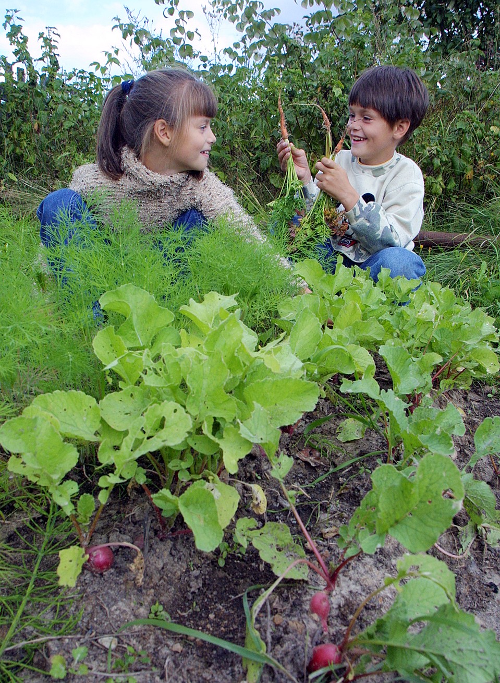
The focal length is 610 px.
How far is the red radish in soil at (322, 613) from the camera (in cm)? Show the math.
Endpoints: (324, 591), (324, 632)
Actual size ≈ 3.3 cm
Apparent size = 632 − 591 = 41 px
Depth = focal length × actual size ÷ apparent size = 610 × 3.3 ÷ 41 = 49.1 cm
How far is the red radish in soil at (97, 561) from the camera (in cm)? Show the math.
Endpoints: (84, 564), (113, 564)
Actual size ≈ 2.4 cm
Apparent size = 113 − 84 = 29 px
Depth = focal length × actual size ÷ apparent size = 610 × 2.4 ÷ 29 = 50.5 cm
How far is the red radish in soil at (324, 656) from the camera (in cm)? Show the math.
Endpoints: (307, 666), (341, 655)
Actual size ≈ 2.6 cm
Apparent size = √((341 − 307)² + (666 − 655)²) = 36 px
Depth = focal length × actual size ÷ apparent size = 610 × 2.6 ÷ 36 = 44.1 cm
